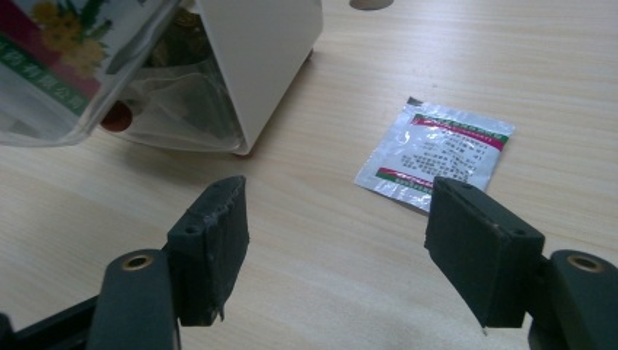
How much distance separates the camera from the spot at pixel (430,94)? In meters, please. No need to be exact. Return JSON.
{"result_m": 0.24}
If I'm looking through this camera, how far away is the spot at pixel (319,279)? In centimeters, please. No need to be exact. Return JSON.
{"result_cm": 16}
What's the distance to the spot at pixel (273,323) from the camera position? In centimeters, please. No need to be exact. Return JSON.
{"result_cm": 15}
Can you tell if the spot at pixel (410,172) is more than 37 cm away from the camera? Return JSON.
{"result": false}
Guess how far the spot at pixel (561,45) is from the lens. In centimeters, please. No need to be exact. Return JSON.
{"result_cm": 26}
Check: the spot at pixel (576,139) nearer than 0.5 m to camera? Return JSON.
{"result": true}
